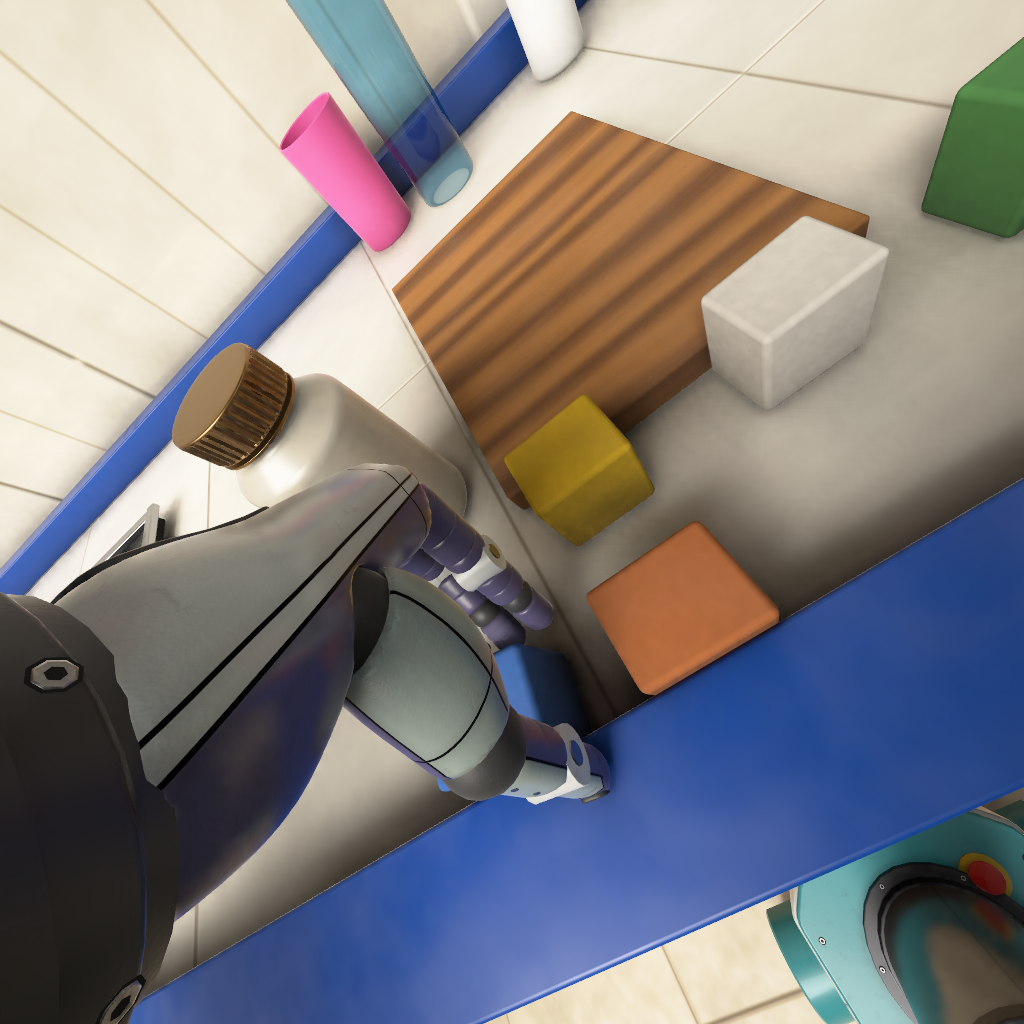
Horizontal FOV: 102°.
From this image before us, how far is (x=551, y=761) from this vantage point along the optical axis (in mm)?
108

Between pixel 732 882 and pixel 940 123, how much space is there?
13.45 inches

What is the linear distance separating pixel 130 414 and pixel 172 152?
13.37 inches

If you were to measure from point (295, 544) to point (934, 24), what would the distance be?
1.347ft

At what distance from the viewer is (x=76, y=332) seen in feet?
1.632

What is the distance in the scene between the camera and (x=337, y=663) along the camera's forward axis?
66mm

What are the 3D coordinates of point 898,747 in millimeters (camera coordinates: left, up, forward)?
(-101, -61, 108)

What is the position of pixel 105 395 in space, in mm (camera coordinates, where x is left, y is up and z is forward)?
(546, 156, 556)

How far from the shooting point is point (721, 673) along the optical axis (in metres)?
0.133

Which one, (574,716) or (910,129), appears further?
(910,129)

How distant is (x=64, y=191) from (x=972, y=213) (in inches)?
28.12

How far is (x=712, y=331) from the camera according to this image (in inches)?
7.33

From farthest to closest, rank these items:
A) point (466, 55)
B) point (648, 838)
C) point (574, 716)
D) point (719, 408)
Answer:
point (466, 55) > point (719, 408) > point (574, 716) > point (648, 838)

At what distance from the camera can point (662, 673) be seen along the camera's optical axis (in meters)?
0.133

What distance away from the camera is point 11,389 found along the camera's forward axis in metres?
0.512

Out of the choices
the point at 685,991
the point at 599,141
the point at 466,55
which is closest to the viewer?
the point at 599,141

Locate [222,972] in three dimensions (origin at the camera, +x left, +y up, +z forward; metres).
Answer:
(0.130, -0.207, 0.186)

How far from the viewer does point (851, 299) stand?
0.157 metres

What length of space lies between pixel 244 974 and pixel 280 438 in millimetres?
233

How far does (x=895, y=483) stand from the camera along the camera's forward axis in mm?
161

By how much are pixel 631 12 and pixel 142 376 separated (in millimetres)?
695

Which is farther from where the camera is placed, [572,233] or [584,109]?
[584,109]

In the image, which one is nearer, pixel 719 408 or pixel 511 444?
pixel 719 408
